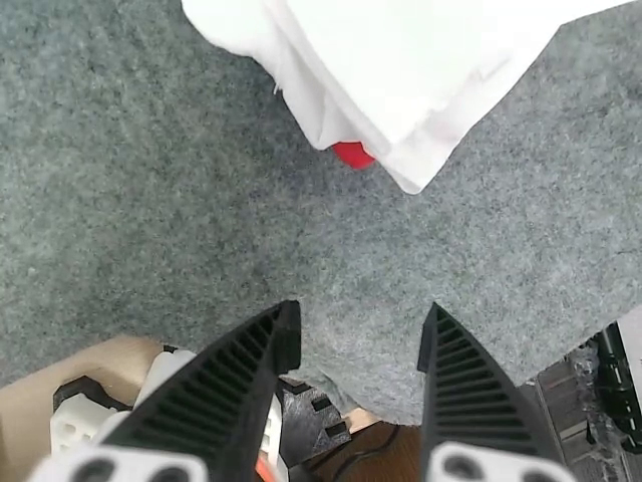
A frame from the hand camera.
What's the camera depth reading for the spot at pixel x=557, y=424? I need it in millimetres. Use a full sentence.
The estimated depth of the spot at pixel x=557, y=424 from the camera is 1084 mm.
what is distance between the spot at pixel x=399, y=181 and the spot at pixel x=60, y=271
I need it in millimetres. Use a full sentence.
The estimated distance from the spot at pixel x=60, y=271 to the spot at pixel x=399, y=181 is 148 mm.
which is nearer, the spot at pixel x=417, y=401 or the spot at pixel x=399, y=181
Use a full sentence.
Between the spot at pixel x=417, y=401 and the spot at pixel x=399, y=181, the one more in the foreground is the spot at pixel x=399, y=181.
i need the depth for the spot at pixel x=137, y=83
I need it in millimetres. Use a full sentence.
From where the picture was taken, the spot at pixel x=137, y=83 is about 181 mm away.
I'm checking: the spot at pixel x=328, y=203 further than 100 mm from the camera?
Yes.
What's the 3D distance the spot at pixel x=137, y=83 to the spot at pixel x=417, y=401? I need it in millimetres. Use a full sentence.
The distance from the spot at pixel x=137, y=83 to the spot at pixel x=417, y=401 is 181 mm.
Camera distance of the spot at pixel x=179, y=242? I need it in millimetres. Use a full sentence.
The z-distance from the camera to the spot at pixel x=179, y=242 is 194 mm.
